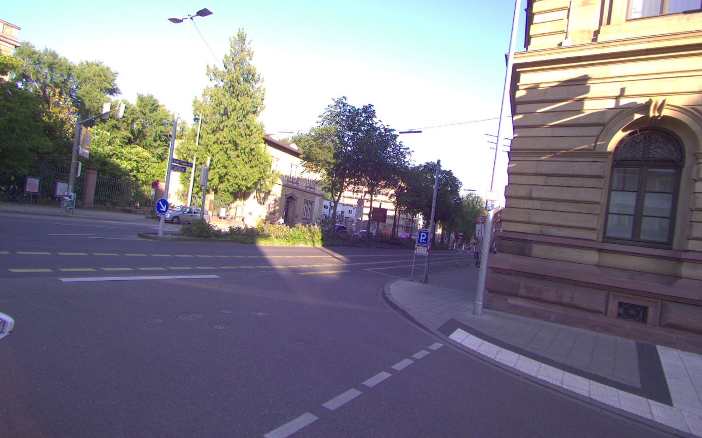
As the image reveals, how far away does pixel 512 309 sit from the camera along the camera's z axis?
8069 millimetres

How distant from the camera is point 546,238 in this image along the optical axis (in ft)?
26.1

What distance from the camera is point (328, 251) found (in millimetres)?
20624

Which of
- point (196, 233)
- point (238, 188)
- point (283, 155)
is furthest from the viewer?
point (283, 155)

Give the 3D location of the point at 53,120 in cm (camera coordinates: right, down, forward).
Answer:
(-2223, -773, 2682)

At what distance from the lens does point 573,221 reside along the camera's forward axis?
25.5ft

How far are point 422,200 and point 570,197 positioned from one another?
33.9 metres

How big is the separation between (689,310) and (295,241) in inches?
676

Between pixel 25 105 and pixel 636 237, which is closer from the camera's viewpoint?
pixel 636 237

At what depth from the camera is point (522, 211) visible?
8286mm

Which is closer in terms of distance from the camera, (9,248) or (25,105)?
(9,248)

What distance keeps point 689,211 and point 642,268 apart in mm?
1348

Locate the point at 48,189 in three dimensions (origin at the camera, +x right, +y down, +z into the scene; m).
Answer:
(-22.38, -2.78, 26.58)

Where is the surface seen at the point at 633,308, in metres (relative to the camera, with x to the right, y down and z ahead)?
(5.66, 1.54, 7.27)

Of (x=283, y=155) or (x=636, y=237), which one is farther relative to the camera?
(x=283, y=155)

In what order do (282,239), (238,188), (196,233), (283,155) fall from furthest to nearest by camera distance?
(283,155) > (238,188) > (282,239) > (196,233)

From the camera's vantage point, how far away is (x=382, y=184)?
3084cm

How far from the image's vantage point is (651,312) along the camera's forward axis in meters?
6.97

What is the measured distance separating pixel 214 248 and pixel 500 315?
10710 mm

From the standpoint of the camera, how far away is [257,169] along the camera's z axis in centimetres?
3728

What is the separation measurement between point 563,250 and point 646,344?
2.17 meters

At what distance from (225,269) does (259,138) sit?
101ft

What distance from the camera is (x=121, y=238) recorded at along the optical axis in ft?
42.2
